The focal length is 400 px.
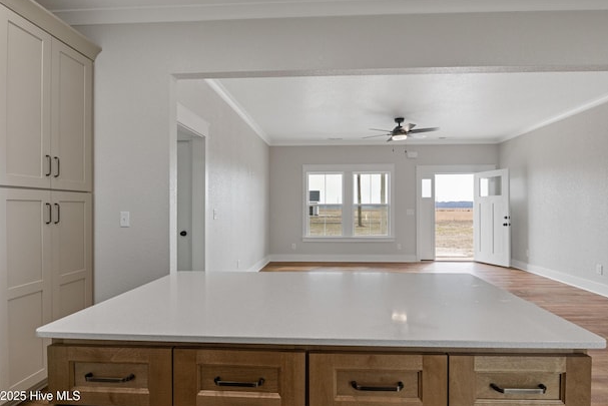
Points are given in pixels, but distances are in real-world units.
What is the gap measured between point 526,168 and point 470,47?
5569mm

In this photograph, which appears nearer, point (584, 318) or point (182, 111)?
point (182, 111)

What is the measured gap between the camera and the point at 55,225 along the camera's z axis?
2393 millimetres

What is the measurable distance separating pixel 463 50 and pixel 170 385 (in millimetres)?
2418

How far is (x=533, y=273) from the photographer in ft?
22.4

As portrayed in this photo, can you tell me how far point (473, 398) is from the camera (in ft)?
3.51

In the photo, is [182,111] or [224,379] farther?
[182,111]

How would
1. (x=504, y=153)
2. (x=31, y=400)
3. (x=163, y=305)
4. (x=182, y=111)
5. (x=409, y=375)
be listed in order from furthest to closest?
(x=504, y=153) → (x=182, y=111) → (x=31, y=400) → (x=163, y=305) → (x=409, y=375)

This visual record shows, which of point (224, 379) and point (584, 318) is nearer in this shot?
point (224, 379)

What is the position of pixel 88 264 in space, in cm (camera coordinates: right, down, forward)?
(-142, 40, 265)

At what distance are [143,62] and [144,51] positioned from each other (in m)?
0.07

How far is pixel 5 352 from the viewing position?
2.09 metres

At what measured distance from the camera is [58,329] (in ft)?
3.82

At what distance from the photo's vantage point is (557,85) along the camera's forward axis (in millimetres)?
4511

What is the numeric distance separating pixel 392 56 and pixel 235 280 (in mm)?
1677

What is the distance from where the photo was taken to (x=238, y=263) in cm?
566

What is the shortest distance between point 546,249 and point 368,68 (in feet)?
18.4

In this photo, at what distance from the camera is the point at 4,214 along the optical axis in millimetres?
2064

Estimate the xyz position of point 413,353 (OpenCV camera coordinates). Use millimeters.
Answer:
(299, 411, 1081)

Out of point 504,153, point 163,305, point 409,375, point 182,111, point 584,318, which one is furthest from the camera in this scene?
point 504,153

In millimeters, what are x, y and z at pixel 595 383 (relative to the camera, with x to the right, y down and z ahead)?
(1975, 1221, 2655)

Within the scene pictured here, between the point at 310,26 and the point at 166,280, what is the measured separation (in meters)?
1.77

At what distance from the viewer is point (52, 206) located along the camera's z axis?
236cm
